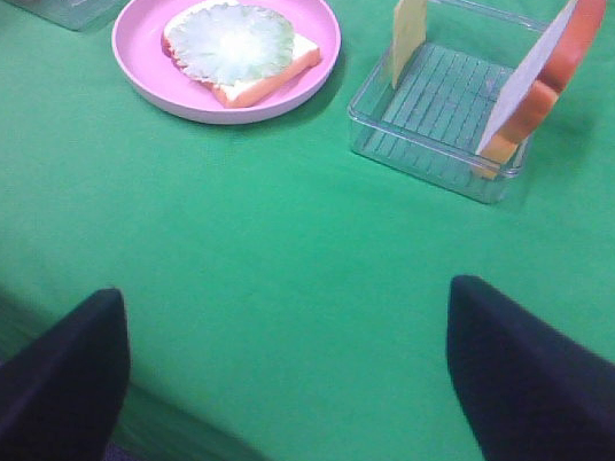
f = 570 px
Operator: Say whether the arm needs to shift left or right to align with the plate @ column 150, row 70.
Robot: left
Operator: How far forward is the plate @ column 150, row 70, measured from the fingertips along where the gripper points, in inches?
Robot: about 16 in
